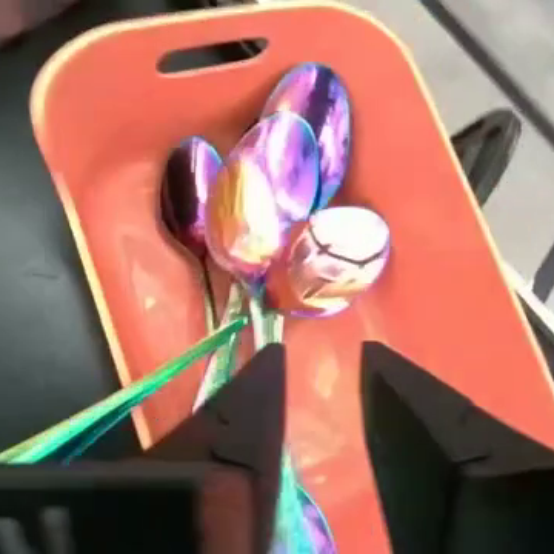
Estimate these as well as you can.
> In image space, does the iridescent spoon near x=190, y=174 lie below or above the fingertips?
above
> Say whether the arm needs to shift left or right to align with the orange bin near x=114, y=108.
left
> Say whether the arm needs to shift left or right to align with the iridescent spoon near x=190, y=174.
left
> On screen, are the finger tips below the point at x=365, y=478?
no
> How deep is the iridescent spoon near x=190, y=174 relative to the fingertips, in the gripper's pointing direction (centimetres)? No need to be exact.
~12 cm
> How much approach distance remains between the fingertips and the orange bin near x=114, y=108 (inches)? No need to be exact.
~3 in
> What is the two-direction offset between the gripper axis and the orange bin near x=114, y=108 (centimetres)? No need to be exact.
7 cm to the left, then 5 cm up
